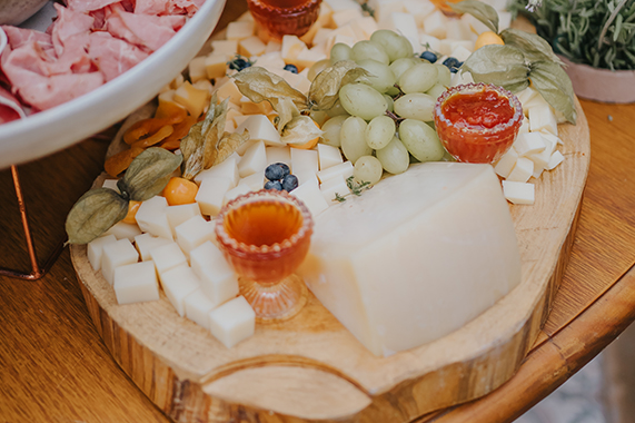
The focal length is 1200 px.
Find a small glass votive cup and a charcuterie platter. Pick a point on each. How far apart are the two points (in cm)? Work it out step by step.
Small glass votive cup: at (267, 249), depth ~ 83.1 cm
Charcuterie platter: at (316, 342), depth ~ 86.9 cm
Offset in the image plane ~ 7.9 cm
Depth offset = 86.9 - 83.1 = 3.8 cm
Total distance = sqrt(offset in the image plane**2 + depth offset**2) = sqrt(7.9**2 + 3.8**2) = 8.8 cm
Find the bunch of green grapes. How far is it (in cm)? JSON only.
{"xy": [387, 107], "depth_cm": 99.4}
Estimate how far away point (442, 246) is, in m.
0.863
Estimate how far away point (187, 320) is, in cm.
88.8
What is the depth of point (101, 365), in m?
0.918
